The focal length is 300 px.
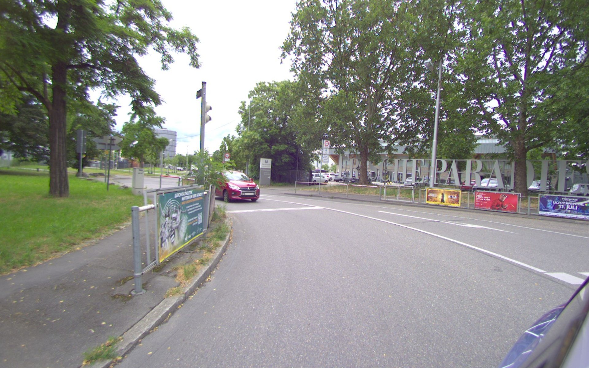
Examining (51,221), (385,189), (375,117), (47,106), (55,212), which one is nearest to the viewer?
(51,221)

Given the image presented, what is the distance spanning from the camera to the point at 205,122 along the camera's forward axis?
8.02 meters

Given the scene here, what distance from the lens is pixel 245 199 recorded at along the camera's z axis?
15099mm

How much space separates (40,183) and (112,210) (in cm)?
875

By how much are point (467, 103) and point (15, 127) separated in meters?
29.4

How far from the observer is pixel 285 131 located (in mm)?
36691

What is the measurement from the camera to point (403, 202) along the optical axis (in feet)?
60.8

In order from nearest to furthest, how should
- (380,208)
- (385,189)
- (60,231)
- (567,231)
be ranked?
(60,231) → (567,231) → (380,208) → (385,189)

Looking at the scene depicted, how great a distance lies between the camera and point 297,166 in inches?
1552

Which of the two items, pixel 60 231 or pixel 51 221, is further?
pixel 51 221

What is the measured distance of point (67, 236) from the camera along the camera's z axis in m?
5.22

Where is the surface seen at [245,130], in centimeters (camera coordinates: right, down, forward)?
(-564, -598, 3815)

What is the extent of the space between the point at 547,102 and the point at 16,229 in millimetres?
19505

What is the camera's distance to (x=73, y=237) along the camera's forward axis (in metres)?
5.27

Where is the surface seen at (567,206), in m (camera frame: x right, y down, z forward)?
(12.26, 1.09, 13.47)

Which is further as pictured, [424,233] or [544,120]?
[544,120]

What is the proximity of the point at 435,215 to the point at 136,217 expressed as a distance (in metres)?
10.6

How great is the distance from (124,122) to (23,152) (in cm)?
3500

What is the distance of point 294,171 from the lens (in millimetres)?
42095

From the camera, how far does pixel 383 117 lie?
2703 cm

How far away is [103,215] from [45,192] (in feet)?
17.8

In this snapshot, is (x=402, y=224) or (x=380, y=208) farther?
(x=380, y=208)

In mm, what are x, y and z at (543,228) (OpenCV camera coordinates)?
(7432, 1363, 8937)
